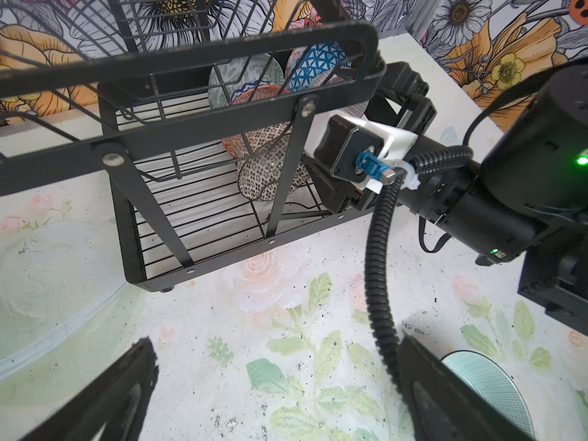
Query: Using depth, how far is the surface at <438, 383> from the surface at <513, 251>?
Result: ~15.6 centimetres
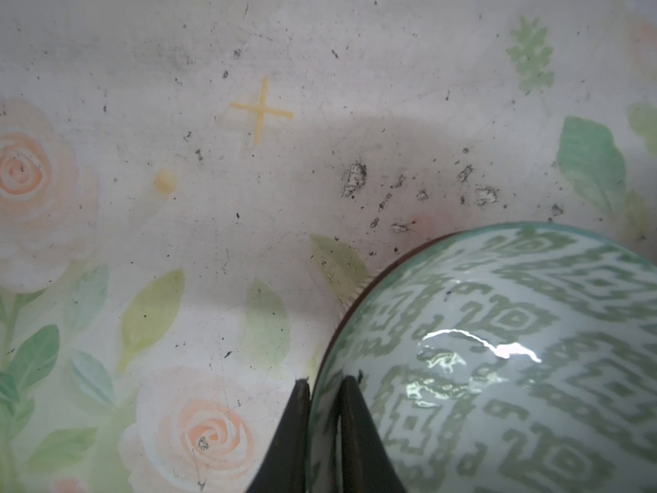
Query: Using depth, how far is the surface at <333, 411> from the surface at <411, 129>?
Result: ~12.6 centimetres
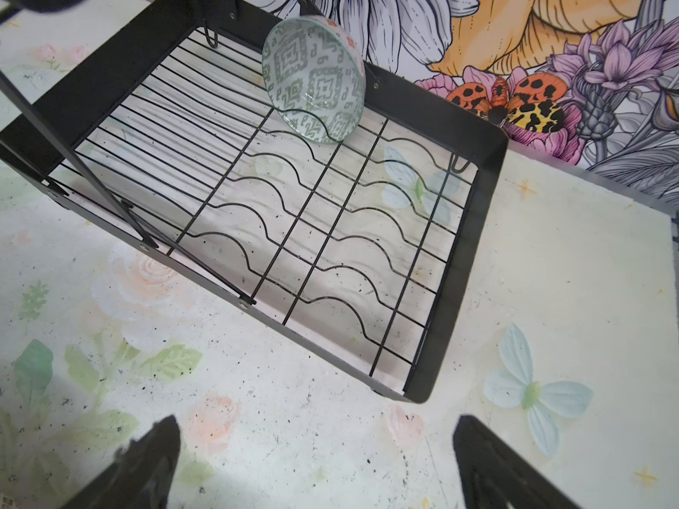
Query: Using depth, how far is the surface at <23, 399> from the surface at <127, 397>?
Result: ~8.5 centimetres
